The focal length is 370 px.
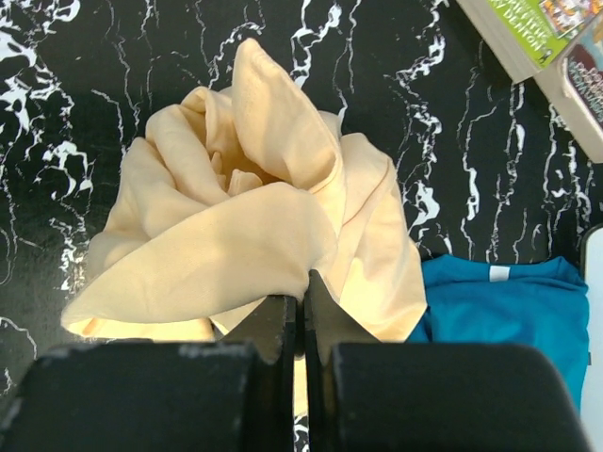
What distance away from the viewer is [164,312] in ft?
0.46

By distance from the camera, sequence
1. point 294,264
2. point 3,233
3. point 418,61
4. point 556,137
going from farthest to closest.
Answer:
point 556,137
point 418,61
point 3,233
point 294,264

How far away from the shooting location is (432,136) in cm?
35.9

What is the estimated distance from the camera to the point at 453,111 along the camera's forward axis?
1.193 ft

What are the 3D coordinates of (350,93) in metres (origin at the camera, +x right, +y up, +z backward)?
(0.041, 0.125, -0.338)

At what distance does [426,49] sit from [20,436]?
402 mm

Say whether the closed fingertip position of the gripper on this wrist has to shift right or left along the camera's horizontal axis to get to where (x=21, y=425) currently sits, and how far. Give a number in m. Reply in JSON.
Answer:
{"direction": "left", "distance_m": 0.021}

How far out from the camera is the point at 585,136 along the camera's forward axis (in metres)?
0.39

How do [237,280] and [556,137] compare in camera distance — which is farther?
[556,137]

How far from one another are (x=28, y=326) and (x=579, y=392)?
1.645 feet

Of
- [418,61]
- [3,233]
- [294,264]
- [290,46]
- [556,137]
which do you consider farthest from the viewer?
[556,137]

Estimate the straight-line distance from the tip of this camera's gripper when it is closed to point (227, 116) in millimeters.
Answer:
125

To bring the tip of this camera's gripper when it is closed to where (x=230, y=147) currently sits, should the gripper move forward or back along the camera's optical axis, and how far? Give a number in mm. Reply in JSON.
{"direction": "forward", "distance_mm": 77}

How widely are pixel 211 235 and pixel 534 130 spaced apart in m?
0.39

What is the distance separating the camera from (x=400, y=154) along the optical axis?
1.154 ft

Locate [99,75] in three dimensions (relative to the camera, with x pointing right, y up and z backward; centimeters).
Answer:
(-16.3, 12.2, -28.9)

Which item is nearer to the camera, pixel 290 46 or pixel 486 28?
pixel 290 46

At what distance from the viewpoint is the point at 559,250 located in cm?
40.0

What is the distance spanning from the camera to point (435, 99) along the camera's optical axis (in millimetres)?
359

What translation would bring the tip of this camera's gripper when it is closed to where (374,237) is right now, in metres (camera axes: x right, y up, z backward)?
(0.057, 0.013, -0.143)

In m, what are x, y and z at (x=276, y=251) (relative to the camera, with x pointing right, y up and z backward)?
(-0.010, -0.007, -0.126)

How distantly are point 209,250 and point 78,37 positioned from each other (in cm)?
25.9

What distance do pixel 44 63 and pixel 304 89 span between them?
0.672 feet

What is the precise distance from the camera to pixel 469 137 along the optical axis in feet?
1.21

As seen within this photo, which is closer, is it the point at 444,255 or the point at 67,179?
the point at 67,179

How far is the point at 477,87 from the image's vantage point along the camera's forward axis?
1.211 feet

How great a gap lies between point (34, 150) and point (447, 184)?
359 millimetres
